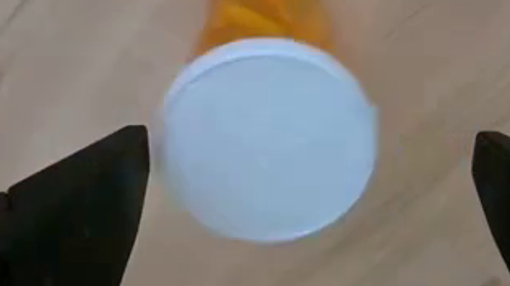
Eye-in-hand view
The breadth of the white cap seen at (265, 137) is about 0.042 meters.
The picture puts the white cap seen at (265, 137) at a depth of 0.102 meters.
